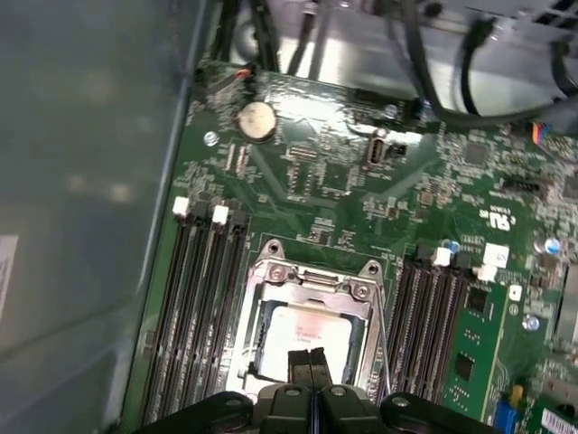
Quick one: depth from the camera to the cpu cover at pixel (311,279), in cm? 19.1 centimetres
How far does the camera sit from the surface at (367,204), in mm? 198 millimetres
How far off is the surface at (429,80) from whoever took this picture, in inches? 6.3 inches
